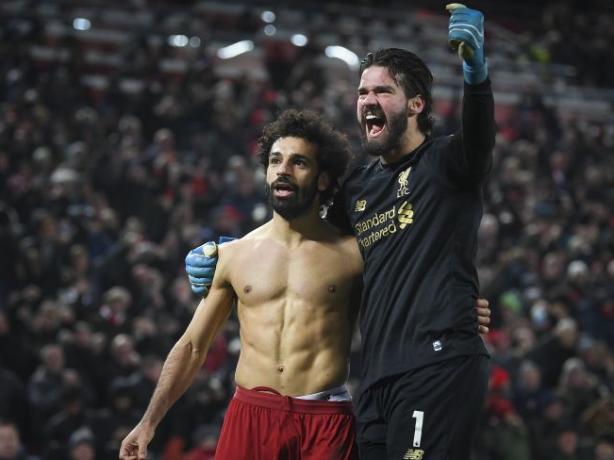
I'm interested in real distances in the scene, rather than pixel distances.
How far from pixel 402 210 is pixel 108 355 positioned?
20.8 feet

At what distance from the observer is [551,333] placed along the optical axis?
12.7 meters

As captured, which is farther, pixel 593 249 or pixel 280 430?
pixel 593 249

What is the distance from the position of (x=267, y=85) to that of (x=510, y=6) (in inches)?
383

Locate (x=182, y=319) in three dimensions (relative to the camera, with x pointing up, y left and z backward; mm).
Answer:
(-902, 1260, -11498)

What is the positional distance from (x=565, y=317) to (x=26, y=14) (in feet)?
30.6

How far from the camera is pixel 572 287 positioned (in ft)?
46.5

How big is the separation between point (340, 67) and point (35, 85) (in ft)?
18.9

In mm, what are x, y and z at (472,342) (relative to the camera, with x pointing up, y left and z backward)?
(-445, -652, -4475)

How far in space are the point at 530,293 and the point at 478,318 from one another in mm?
8941

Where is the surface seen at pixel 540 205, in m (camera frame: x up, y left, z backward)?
(0.34, -3.34, -16.16)

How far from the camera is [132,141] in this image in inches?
551

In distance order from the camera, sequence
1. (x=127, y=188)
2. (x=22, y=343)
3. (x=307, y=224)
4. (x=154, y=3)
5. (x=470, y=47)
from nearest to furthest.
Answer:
(x=470, y=47), (x=307, y=224), (x=22, y=343), (x=127, y=188), (x=154, y=3)

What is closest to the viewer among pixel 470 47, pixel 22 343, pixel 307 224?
pixel 470 47

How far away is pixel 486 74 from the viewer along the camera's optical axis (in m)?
4.31

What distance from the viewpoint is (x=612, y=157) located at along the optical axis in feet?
61.5

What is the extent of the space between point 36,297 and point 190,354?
238 inches

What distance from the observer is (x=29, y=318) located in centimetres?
1056

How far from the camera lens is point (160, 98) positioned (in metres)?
15.6

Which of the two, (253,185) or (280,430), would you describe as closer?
(280,430)

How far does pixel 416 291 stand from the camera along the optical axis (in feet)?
14.8

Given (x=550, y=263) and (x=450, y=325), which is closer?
(x=450, y=325)

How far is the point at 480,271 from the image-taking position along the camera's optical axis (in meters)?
14.1
